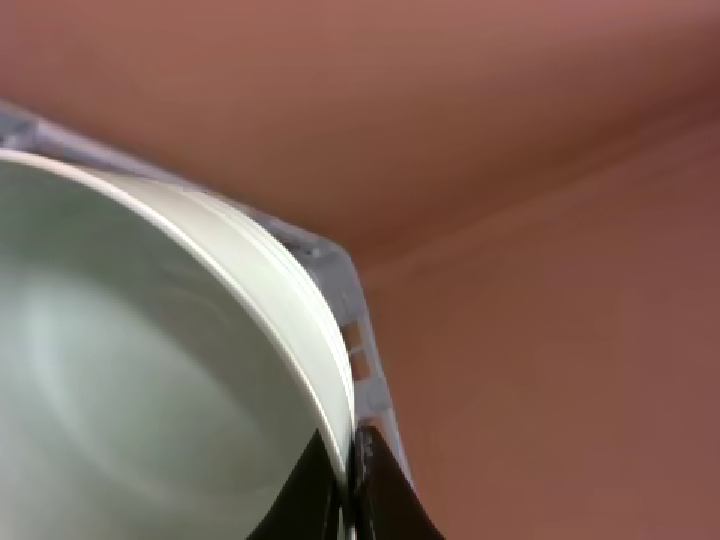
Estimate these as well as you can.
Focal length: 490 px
I'm trying to tell which is farther from the camera, the surface at column 626, row 245 or the surface at column 6, row 248. The surface at column 626, row 245.
So how far away from us is the pale bowl @ column 96, row 344 in this picture, in centimeters? About 12.2 centimetres.
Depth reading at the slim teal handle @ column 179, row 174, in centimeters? The camera can't see the slim teal handle from here.
How far into the scene is the rack @ column 341, row 291, counting from the camera, in centimeters? About 49.4 centimetres.
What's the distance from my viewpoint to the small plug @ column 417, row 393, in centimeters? I can't spot any small plug.
